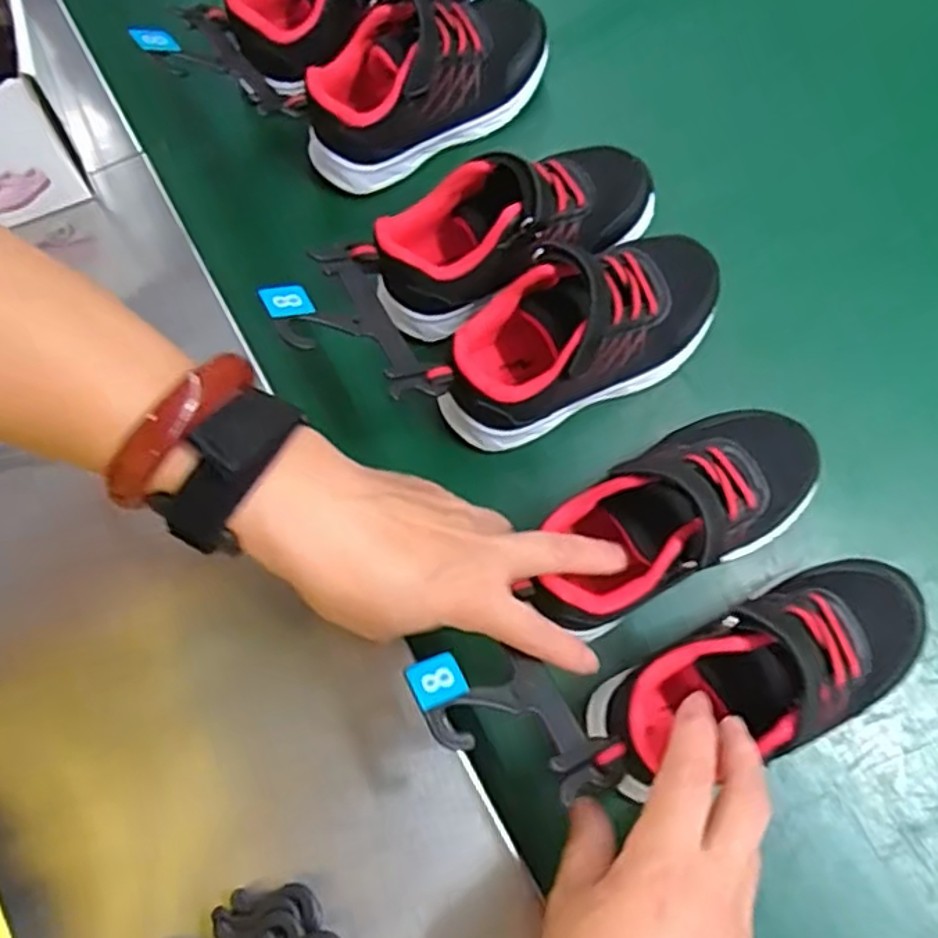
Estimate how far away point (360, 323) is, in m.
0.38
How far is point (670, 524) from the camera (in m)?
0.35
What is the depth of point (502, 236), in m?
0.41
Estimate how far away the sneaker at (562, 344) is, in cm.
43.2
